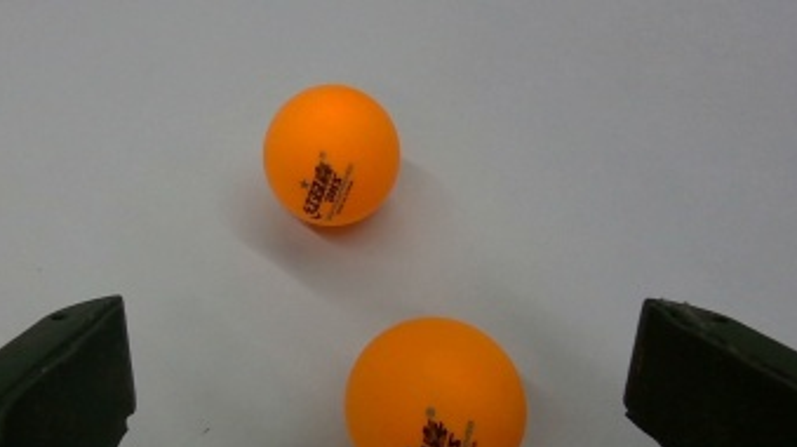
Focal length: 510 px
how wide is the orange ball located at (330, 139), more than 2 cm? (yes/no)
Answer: Yes
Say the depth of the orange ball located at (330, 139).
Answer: Close to 132 mm.
